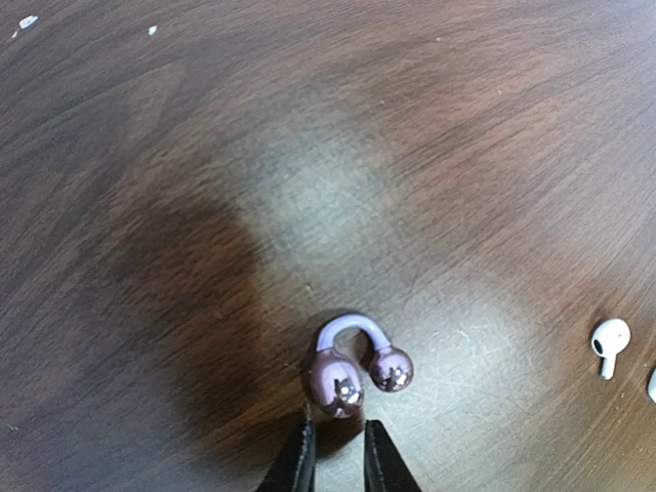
(1) What's the left/right, up/down, in/out move that gets the jaws onto the white earbud at pixel (611, 337)?
Solution: 116 mm to the right; 9 mm up; 27 mm forward
(2) whats the distance to the purple earbud at pixel (335, 384) from the gripper fingers
Solution: 21 mm
